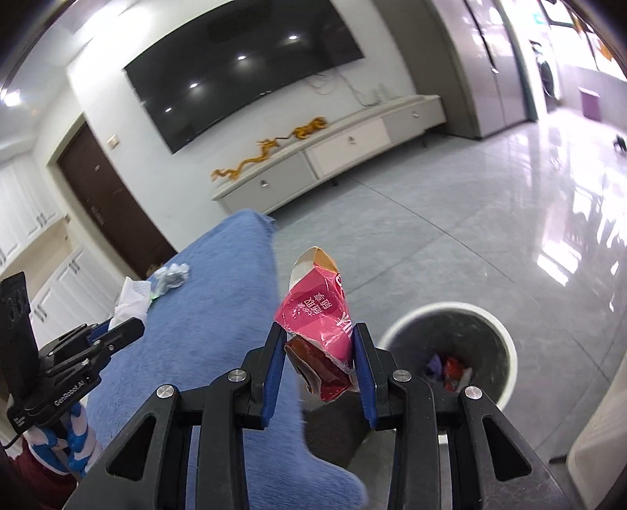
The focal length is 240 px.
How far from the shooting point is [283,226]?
154.7 cm

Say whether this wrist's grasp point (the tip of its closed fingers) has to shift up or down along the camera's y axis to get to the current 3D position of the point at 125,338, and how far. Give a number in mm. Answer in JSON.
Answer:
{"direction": "down", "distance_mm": 21}

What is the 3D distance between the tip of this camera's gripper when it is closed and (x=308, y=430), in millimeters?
255

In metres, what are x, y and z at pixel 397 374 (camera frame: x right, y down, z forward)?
(0.027, 0.037, 0.075)

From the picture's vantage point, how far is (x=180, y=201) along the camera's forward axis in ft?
5.10

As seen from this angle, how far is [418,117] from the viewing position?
1422mm

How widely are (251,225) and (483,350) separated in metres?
0.53

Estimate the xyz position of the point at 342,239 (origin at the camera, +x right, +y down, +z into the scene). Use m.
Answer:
(0.112, -0.137, 1.159)

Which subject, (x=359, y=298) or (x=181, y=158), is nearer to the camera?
(x=359, y=298)

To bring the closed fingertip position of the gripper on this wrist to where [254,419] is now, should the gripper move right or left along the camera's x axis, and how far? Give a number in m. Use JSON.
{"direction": "left", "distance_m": 0.021}

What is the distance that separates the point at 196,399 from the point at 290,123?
1787 mm

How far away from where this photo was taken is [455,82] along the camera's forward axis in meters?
1.12

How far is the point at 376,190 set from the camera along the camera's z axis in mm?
1375

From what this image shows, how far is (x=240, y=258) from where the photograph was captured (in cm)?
39.4

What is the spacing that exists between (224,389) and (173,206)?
1.91m

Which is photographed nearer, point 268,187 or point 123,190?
point 268,187

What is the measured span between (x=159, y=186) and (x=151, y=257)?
118.1 cm

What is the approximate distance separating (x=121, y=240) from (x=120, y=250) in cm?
13.5

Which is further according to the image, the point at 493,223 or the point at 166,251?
the point at 166,251

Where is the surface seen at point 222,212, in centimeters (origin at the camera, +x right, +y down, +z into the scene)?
(-72.7, -42.0, 169.8)

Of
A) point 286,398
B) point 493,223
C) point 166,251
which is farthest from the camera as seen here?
point 166,251

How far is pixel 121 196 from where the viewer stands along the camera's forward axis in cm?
181.5

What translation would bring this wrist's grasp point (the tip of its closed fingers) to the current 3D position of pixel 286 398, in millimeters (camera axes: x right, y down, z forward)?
(-32, 86, 73)

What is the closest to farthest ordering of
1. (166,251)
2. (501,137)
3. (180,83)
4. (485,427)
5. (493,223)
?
(485,427) < (493,223) < (180,83) < (501,137) < (166,251)

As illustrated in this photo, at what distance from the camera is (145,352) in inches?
13.04

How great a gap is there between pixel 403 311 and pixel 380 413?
71.2 centimetres

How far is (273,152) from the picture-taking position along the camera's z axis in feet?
4.91
